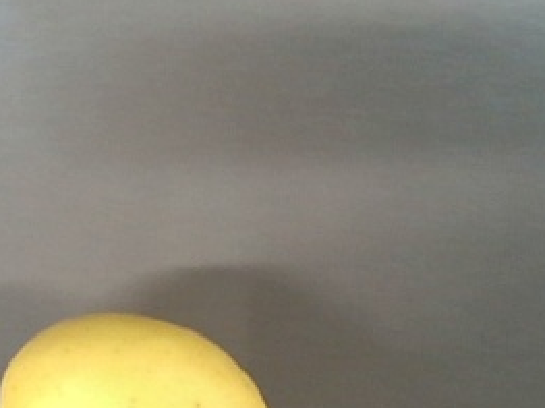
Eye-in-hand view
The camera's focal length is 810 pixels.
### How much farther from the camera is the spot at pixel (73, 150) than the spot at pixel (179, 338) in meters? Roughly is fine.
0.03 m

### Quick check: how far is the spot at pixel (272, 98) from the spot at pixel (212, 266) in meters? Roughly is fine.
0.04 m

### At what distance from the camera does the spot at pixel (394, 25) appear in meters? Roughly is fine.
0.19 m

### Does the spot at pixel (164, 112) fall at a range of less than 0.4 m from the camera? Write 1 for yes and 0 for no.
1

